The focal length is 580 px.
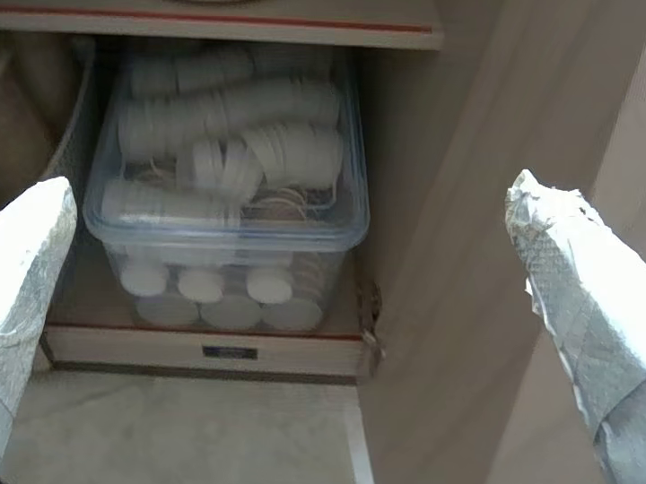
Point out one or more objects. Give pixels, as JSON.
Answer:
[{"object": "clear plastic box", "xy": [226, 234]}]

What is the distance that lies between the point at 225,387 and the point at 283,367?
0.101 meters

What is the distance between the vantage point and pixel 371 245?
712 millimetres

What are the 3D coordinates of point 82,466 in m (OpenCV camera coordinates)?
(-0.310, 0.291, 0.720)

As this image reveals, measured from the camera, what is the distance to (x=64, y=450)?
72.8 centimetres

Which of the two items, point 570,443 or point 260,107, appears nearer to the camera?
point 570,443

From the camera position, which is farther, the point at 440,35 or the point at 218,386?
the point at 218,386

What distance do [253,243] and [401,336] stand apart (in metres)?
0.176

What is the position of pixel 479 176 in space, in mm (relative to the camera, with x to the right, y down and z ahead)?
(107, -46, 417)

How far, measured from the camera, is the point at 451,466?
485 millimetres

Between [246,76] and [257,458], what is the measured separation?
0.507 m

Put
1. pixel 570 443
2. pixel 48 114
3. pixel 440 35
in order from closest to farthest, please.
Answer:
pixel 570 443 < pixel 440 35 < pixel 48 114

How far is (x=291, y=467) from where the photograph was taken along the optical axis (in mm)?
764

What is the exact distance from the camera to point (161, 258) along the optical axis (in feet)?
2.097

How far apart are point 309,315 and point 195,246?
214 mm

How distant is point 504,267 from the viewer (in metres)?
0.389

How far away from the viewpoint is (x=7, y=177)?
610mm

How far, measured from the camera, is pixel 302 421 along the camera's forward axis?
80.4cm
